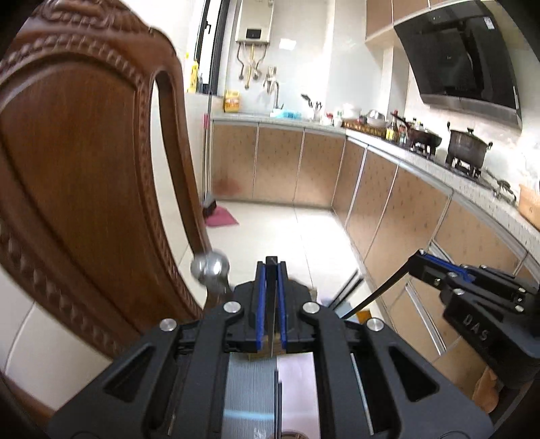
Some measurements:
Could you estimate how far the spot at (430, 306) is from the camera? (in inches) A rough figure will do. approx. 24 inches
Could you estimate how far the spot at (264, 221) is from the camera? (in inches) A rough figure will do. approx. 66 inches
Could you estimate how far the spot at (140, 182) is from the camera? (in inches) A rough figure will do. approx. 8 inches
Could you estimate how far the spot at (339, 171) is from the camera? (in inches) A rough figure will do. approx. 69 inches
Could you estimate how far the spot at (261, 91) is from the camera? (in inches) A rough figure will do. approx. 72 inches
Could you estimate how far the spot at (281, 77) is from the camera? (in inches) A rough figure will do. approx. 69 inches
